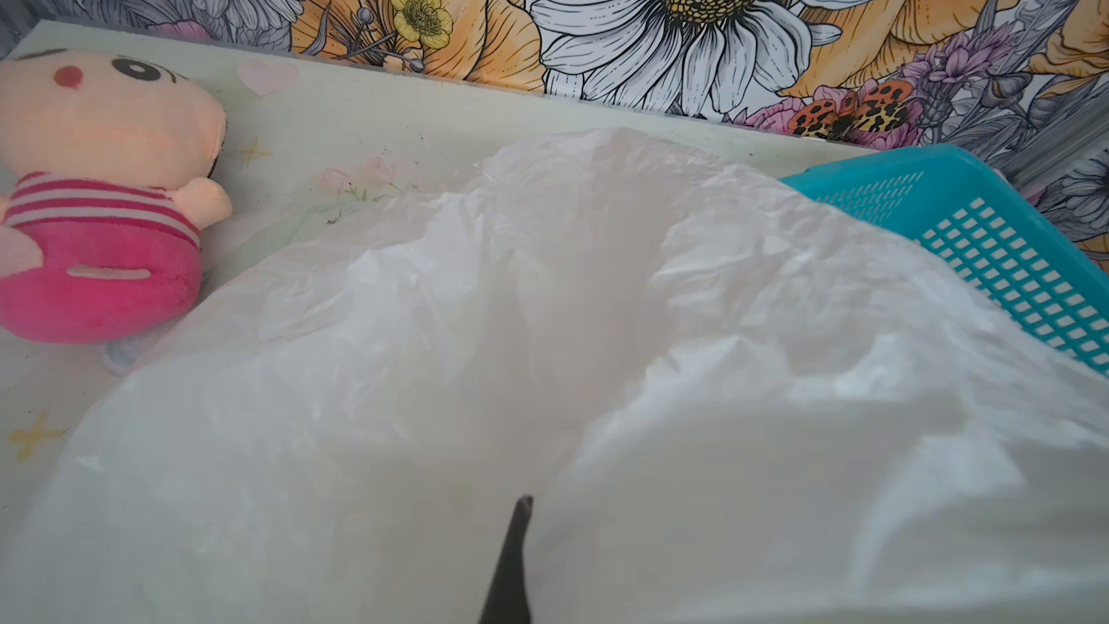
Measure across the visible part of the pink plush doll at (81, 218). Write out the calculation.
Real size ≈ 16.6 cm
Endpoints: (72, 342), (94, 52)
Apparent size = √((94 - 72)² + (342 - 52)²) = 291 px
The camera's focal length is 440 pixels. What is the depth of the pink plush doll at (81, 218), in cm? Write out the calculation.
Distance = focal length × real size / apparent size = 440 × 16.6 / 291 = 25.1 cm
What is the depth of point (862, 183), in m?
0.360
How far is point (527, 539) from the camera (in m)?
0.071
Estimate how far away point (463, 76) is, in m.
0.487
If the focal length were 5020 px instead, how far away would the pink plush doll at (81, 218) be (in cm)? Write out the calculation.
Distance = focal length × real size / apparent size = 5020 × 16.6 / 291 = 286.4 cm
